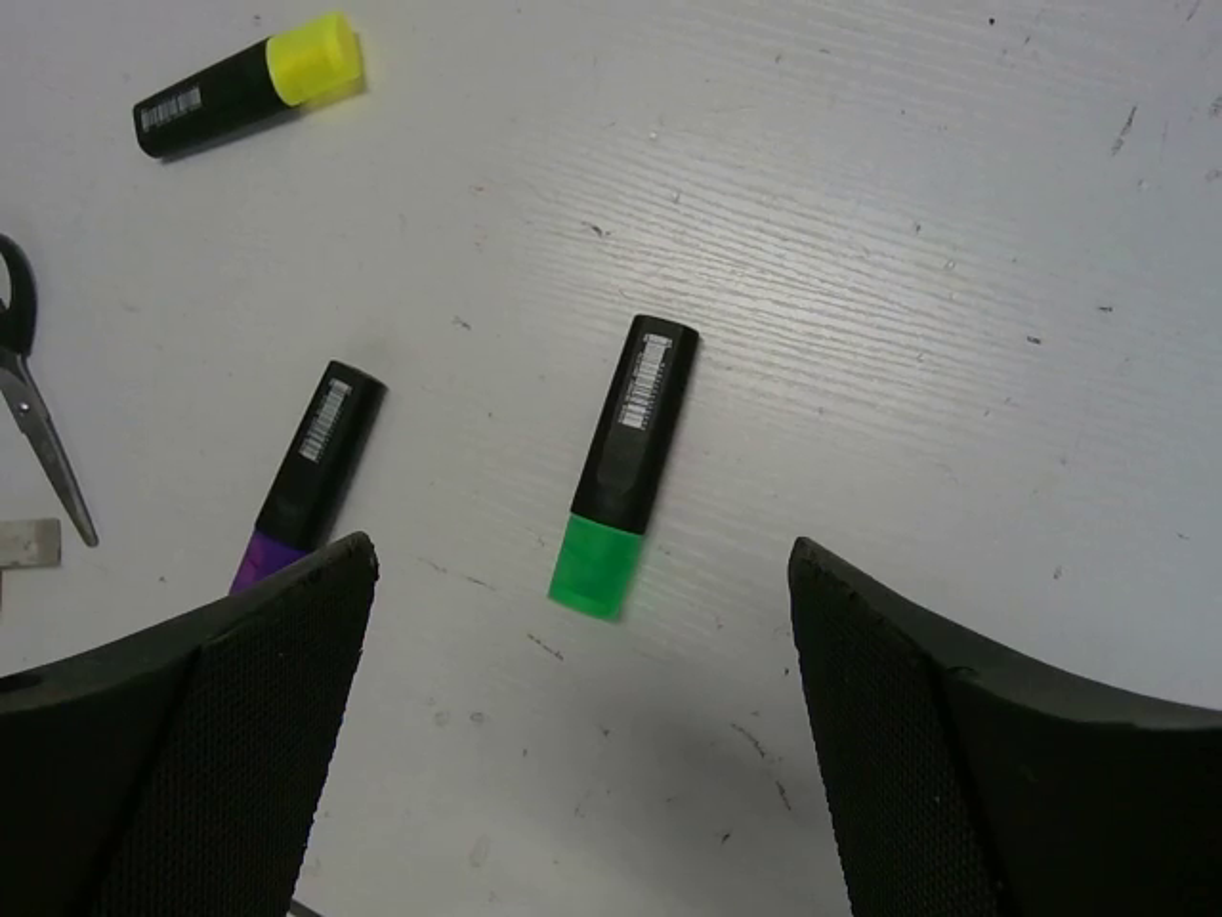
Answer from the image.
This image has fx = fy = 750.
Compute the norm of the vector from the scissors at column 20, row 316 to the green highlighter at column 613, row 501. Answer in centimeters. 29.4 cm.
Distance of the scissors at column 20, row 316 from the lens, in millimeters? 337 mm.
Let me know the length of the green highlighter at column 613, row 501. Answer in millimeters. 103 mm.
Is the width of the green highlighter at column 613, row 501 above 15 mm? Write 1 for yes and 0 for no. 1
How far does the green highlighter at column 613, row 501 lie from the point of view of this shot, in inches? 10.0 in.
